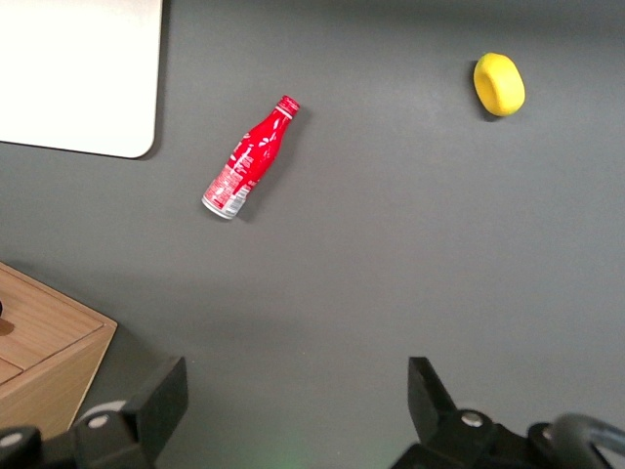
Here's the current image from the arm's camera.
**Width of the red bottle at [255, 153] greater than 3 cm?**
yes

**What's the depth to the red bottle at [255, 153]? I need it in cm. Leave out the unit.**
50.3

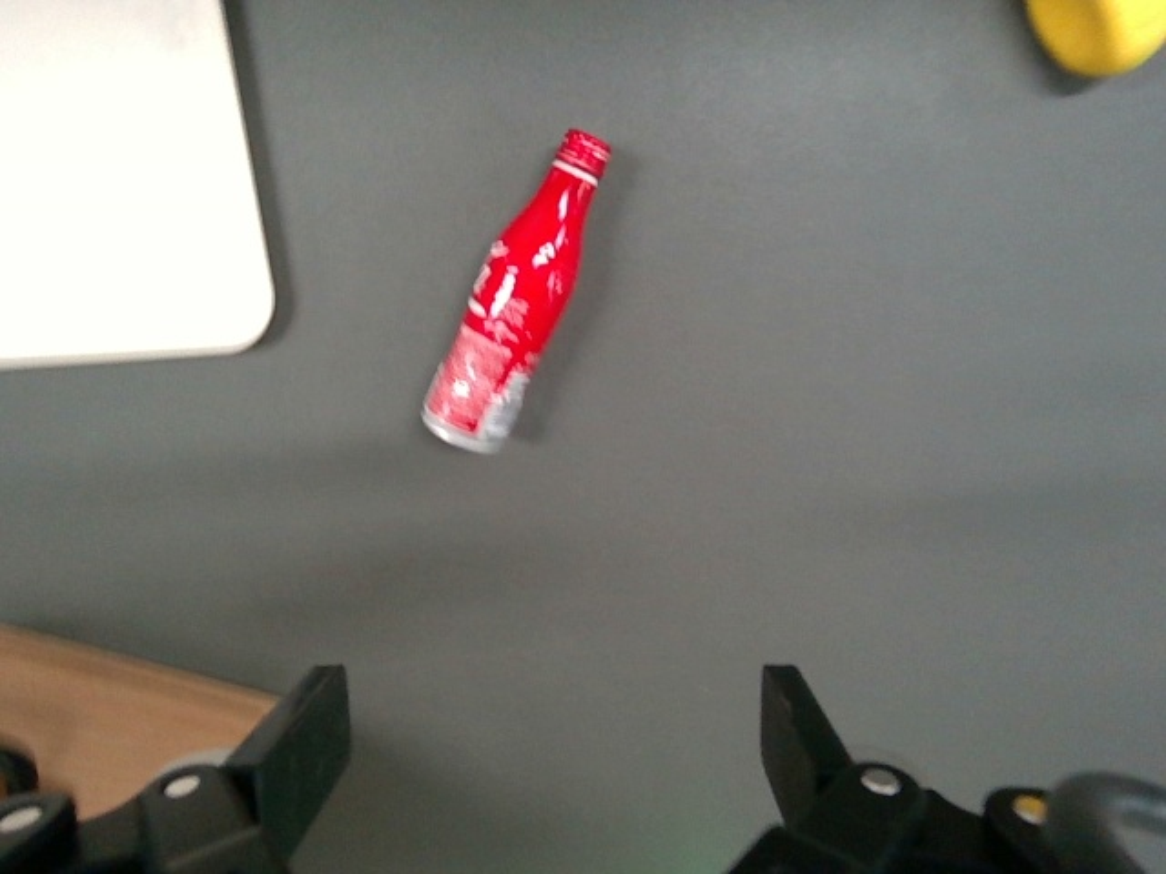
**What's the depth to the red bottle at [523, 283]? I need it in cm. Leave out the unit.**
37.6

